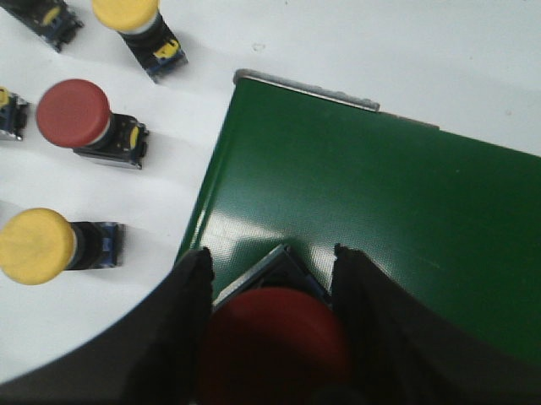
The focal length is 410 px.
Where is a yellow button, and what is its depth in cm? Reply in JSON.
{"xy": [38, 236], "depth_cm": 20.5}
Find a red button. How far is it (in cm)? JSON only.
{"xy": [73, 113], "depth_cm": 21.7}
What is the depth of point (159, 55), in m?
0.27
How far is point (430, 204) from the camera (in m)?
0.21
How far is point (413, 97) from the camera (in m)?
0.29
